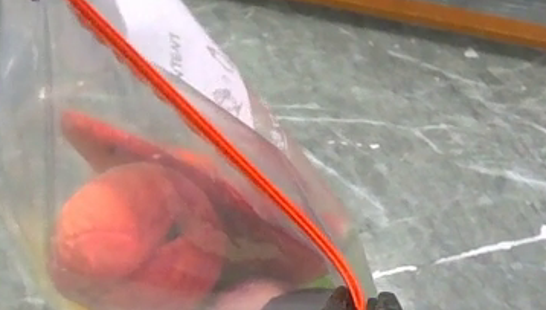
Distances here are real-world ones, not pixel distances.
The direct distance between the spot at (75,188) and the spot at (354,29) works out to 35.8 cm.
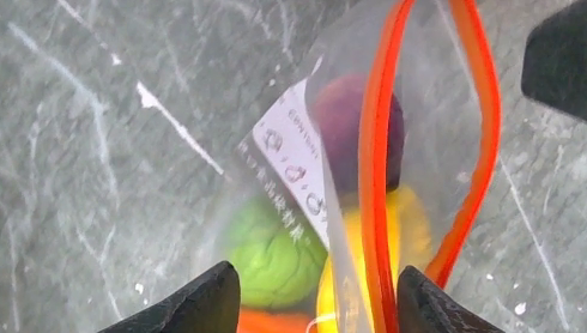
The direct distance between the spot at (532,40) and the spot at (187,312) works out to 8.0 cm.
